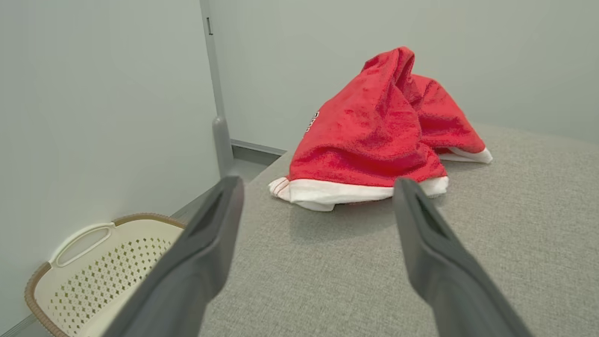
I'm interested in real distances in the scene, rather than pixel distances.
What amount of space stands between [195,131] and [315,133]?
0.545 m

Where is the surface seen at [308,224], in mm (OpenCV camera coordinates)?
(8, 50, 325)

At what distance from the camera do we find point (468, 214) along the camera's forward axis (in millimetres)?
320

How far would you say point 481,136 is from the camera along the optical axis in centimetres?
46.4

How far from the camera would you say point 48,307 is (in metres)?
0.589

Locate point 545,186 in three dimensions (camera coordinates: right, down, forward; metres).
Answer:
(0.243, 0.018, 0.351)

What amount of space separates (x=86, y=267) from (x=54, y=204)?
0.136 m

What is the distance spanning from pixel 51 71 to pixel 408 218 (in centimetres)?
60.6

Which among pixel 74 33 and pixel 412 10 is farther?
pixel 412 10

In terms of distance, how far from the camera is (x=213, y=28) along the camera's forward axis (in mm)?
986

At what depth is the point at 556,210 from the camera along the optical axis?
0.319 meters

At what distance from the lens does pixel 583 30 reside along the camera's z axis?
645 millimetres

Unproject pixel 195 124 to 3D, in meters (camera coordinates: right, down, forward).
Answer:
(-0.227, -0.096, 0.799)

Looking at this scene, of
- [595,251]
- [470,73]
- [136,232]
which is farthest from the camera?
[470,73]

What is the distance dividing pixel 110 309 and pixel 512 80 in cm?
91.9

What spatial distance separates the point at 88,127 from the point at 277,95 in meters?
0.508

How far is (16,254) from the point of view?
0.550 meters

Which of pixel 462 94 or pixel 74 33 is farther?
pixel 462 94

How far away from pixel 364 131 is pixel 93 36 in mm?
495

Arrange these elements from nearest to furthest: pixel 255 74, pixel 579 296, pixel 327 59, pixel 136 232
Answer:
pixel 579 296 → pixel 136 232 → pixel 327 59 → pixel 255 74

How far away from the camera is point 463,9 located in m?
0.717

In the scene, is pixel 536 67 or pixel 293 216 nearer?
pixel 293 216

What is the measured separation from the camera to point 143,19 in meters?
0.632
